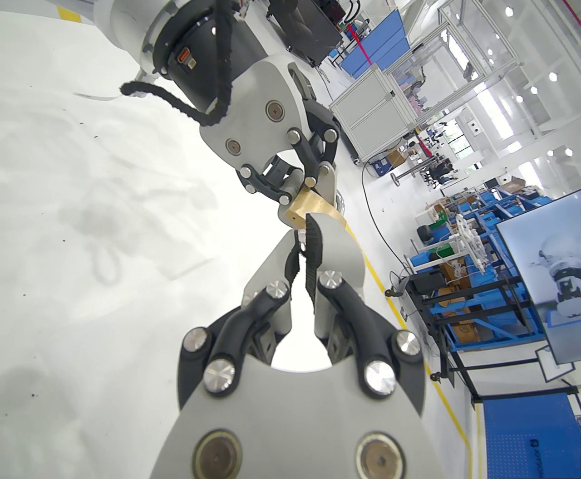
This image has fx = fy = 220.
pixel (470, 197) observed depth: 5.47 metres
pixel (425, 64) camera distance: 2.58 metres
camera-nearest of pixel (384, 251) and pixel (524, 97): pixel (384, 251)
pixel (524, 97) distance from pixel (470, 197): 2.70 metres
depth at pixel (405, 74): 2.67 metres
